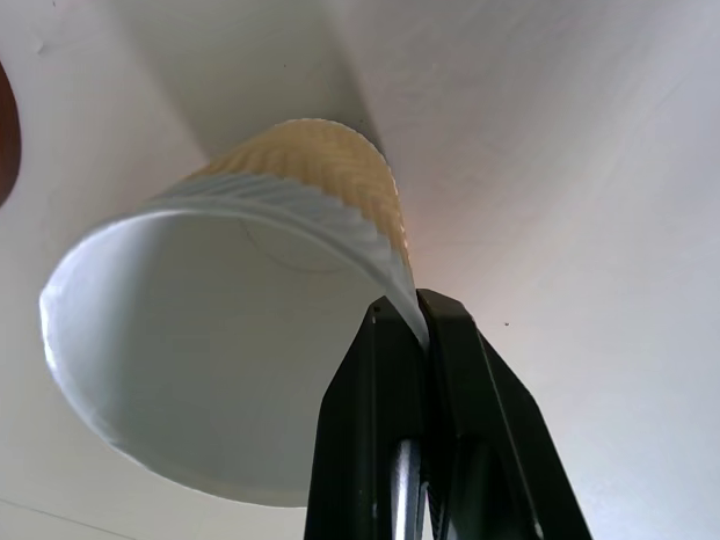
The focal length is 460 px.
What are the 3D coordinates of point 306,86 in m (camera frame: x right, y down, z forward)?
(-0.017, -0.059, 0.146)

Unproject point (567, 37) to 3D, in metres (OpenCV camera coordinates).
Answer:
(0.062, -0.069, 0.135)

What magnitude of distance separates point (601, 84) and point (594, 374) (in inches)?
4.63

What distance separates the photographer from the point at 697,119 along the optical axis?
0.143 metres

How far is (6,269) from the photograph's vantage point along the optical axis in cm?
19.0

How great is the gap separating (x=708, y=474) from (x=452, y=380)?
23.6 centimetres

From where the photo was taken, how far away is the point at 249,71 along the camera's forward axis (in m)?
0.146

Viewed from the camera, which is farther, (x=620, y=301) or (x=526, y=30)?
(x=620, y=301)

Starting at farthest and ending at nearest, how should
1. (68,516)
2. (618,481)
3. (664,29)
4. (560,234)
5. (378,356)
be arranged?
1. (68,516)
2. (618,481)
3. (560,234)
4. (664,29)
5. (378,356)

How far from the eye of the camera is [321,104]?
0.488 feet

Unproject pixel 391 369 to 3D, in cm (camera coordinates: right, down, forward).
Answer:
(0.5, 1.4, 6.6)

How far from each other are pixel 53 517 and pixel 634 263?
0.352m

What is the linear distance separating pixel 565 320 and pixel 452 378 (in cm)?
13.4

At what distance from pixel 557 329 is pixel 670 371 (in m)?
0.055

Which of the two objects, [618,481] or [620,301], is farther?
[618,481]

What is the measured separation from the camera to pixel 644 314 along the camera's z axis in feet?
0.580

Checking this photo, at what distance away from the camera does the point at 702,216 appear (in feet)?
0.513

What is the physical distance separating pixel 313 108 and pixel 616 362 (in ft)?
0.516

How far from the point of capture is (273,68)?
0.145 m

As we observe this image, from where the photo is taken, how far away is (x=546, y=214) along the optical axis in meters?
0.160

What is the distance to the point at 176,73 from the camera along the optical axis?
0.148 m

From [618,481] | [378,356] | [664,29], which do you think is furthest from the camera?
[618,481]

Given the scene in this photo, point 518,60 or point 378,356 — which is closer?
point 378,356
